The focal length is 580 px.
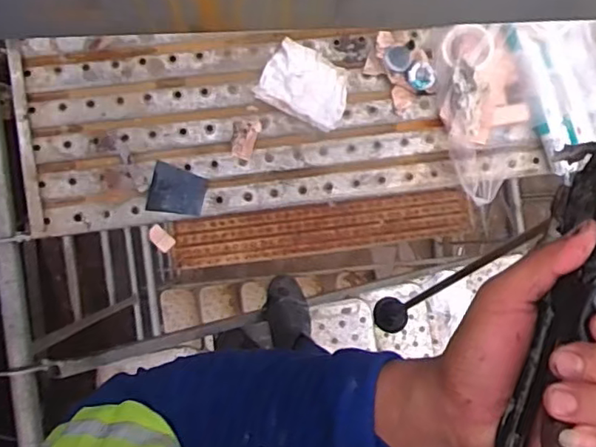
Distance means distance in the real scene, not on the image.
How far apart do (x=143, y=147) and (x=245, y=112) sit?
0.633ft

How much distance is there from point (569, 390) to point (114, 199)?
90.6 cm

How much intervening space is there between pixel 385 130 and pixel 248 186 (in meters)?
0.27

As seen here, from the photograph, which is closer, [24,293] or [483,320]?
[483,320]

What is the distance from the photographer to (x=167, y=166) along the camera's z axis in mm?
1053

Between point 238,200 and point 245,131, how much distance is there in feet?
0.41

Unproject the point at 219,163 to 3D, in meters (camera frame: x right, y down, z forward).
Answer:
(-0.143, -0.109, 1.060)

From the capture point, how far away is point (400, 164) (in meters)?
1.09

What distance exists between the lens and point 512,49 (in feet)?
3.58

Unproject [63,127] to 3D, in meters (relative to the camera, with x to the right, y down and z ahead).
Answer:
(-0.413, -0.169, 1.031)

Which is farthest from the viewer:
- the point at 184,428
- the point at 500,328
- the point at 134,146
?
the point at 134,146

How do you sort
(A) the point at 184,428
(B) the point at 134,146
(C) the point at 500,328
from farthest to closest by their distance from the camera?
(B) the point at 134,146
(A) the point at 184,428
(C) the point at 500,328

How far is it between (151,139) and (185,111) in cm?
8.3

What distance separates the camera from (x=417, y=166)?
1089 mm

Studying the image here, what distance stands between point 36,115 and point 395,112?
644mm

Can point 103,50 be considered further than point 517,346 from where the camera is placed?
Yes

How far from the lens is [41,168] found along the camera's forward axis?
3.334 feet

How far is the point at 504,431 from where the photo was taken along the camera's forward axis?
31.3 centimetres

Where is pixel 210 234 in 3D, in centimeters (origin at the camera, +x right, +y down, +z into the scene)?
(-44.2, 5.8, 294.7)

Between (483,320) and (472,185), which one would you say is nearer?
(483,320)

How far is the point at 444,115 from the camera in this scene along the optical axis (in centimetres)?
109.3

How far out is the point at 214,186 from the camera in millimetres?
1063

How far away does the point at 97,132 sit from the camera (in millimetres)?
1033
